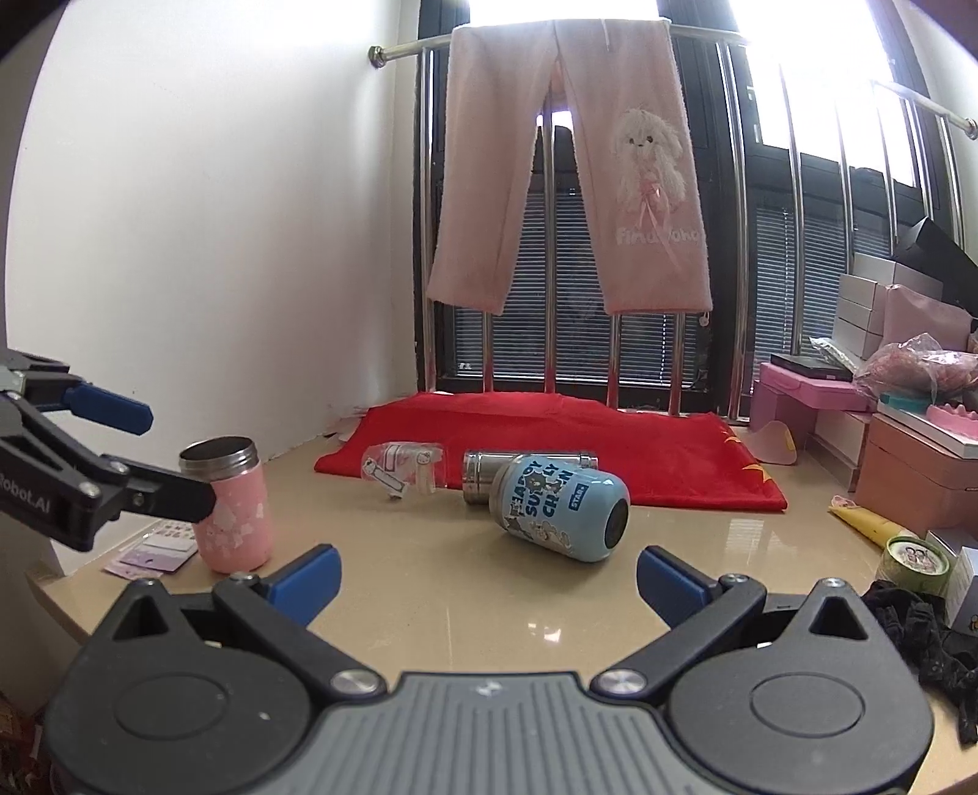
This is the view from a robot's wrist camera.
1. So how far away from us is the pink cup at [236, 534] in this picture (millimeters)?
About 347 mm.
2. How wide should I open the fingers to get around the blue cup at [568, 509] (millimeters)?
76 mm
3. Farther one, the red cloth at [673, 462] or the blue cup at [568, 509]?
the red cloth
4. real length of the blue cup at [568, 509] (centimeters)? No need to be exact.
Roughly 13 cm at its longest.
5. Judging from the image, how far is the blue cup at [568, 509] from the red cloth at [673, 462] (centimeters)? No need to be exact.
Just about 32 cm.
